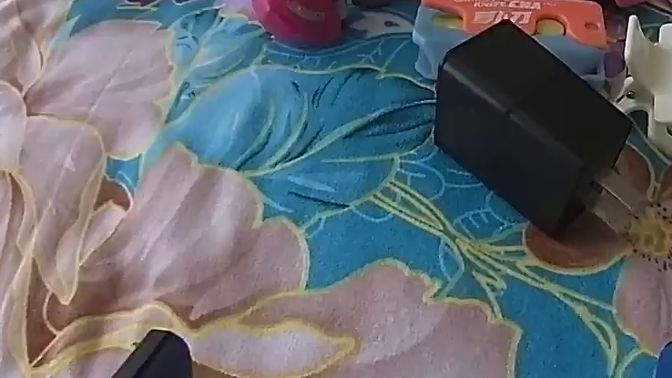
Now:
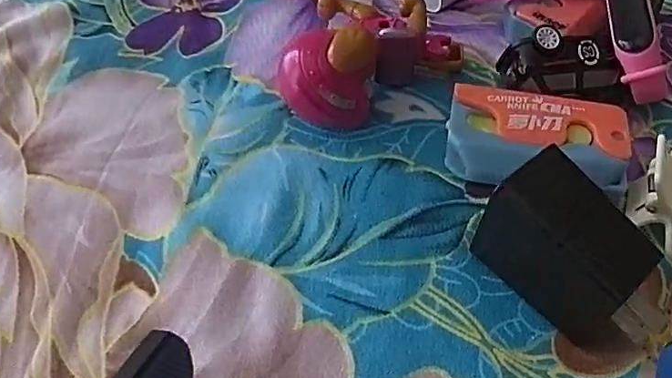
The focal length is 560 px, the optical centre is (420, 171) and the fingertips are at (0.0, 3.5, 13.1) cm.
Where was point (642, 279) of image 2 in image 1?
[617, 155]
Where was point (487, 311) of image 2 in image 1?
[451, 203]
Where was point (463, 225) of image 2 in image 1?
[431, 123]
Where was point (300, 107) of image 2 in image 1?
[273, 26]
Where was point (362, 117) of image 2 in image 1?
[336, 34]
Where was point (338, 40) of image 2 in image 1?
out of view
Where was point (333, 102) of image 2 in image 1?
[302, 15]
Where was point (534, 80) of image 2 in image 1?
out of view
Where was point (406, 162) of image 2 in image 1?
[377, 70]
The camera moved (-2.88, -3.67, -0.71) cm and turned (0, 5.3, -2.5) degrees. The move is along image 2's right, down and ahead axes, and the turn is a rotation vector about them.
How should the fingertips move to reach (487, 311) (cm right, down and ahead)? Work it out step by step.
In image 1: (451, 203)
Lens distortion: small
Without the rotation = (451, 203) rotated by (0, -5.3, 2.5) degrees = (398, 203)
Disparity in y = 203 - 311 = -108 px
Pixels from centre = 203 - 171 = 32 px
Depth = (focal length × move down - pixels from centre × move ahead) / disparity = (560 × (-3.67) - 32 × (-0.71)) / (-108) = (-2055.2 - (-22.72)) / (-108) = -2032.48 / (-108) = 18.8 cm
Right of the camera ≈ 2.3 cm
Down from the camera ≈ 4.9 cm
Offset = (right, down, depth) - fingertips = (2.3, 4.9, 18.8) - (0.0, 3.5, 13.1) = (2.3, 1.4, 5.7) cm
Is that point where the fingertips would close? no
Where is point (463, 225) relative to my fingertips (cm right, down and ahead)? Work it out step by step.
In image 1: (431, 123)
Lens distortion: small
Without the rotation = (431, 123) rotated by (0, -5.3, 2.5) degrees = (381, 122)
Disparity in y = 122 - 225 = -103 px
Pixels from centre = 122 - 171 = -49 px
Depth = (focal length × move down - pixels from centre × move ahead) / disparity = (560 × (-3.67) - (-49) × (-0.71)) / (-103) = (-2055.2 - 34.79) / (-103) = -2089.99 / (-103) = 20.3 cm
Right of the camera = (x - centre x) × depth / focal length = (463 - 420) × 20.3 / 560 = 1.6 cm
Down from the camera = (y - centre y) × depth / focal length = (225 - 171) × 20.3 / 560 = 2.0 cm
Offset = (right, down, depth) - fingertips = (1.6, 2.0, 20.3) - (0.0, 3.5, 13.1) = (1.6, -1.5, 7.2) cm
Is that point where the fingertips would close? no
